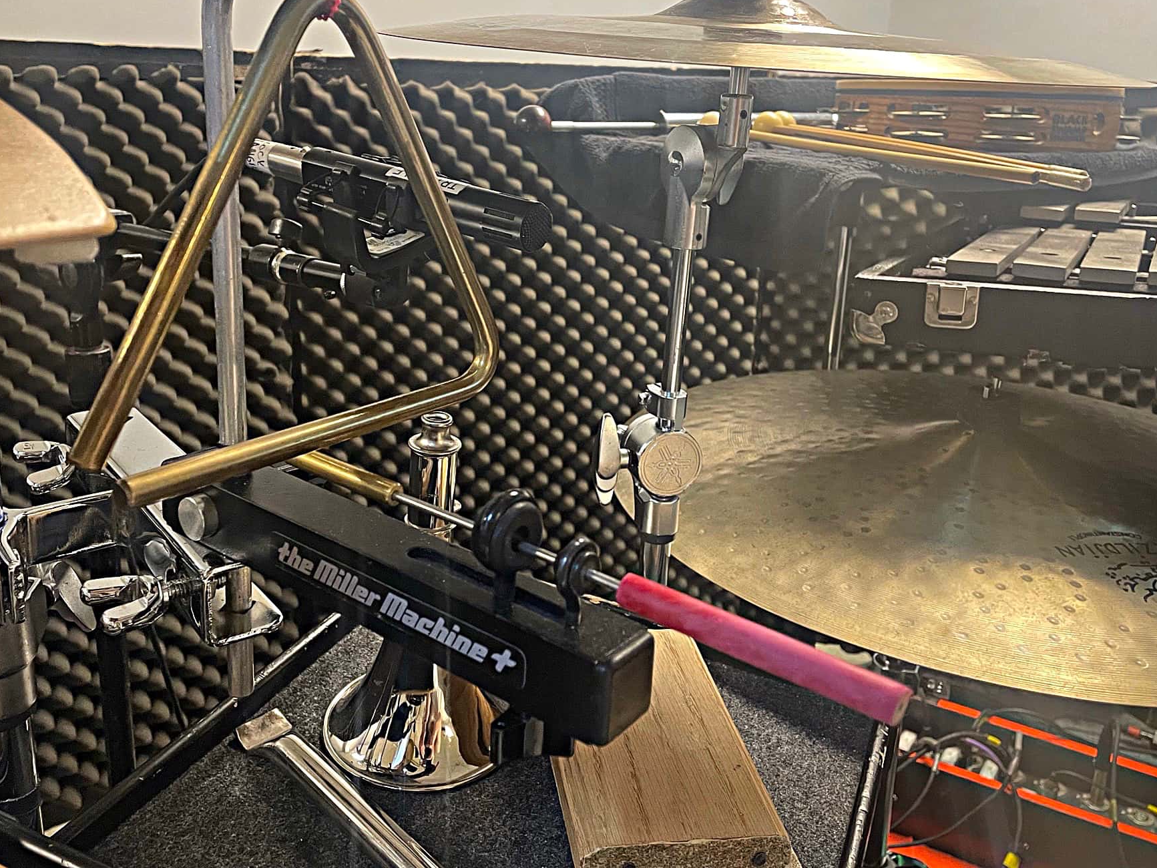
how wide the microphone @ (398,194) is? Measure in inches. ~1.0 inches.
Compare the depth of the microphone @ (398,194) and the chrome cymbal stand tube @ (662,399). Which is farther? The chrome cymbal stand tube.
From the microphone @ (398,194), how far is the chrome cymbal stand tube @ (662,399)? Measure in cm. ~24.7 centimeters.
